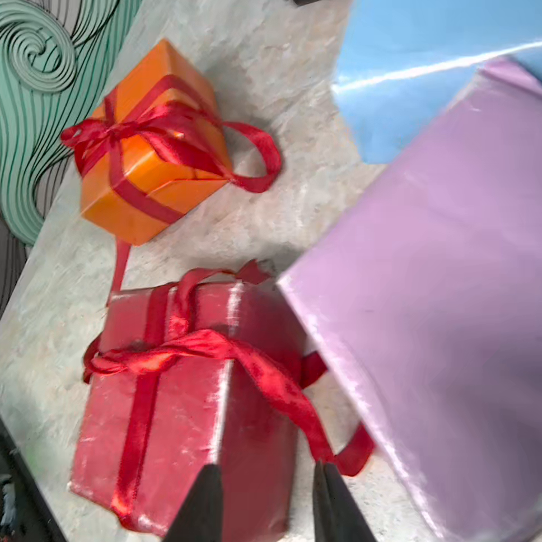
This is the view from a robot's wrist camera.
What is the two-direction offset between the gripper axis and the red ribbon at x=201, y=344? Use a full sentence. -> To center the red ribbon at x=201, y=344 on the tool axis, the gripper moves 3.3 cm left and 4.3 cm down.
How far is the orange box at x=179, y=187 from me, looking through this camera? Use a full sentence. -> From where the picture was taken, the orange box at x=179, y=187 is about 35.8 cm away.
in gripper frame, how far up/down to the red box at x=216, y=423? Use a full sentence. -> In the gripper frame, the vertical correction needed to align with the red box at x=216, y=423 is 6.8 cm down.
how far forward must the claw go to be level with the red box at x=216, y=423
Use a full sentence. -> Along the gripper's pointing direction, the red box at x=216, y=423 lies ahead of the fingertips by 8.1 cm.
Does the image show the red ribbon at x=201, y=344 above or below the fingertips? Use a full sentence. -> The red ribbon at x=201, y=344 appears above the fingertips in the image.
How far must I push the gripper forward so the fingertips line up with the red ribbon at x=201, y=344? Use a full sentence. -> The gripper's remaining advance to be level with the red ribbon at x=201, y=344 is 11.1 cm.
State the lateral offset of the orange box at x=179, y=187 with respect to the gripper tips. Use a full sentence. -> The arm's lateral step to align the jaws with the orange box at x=179, y=187 is 7.8 cm left.
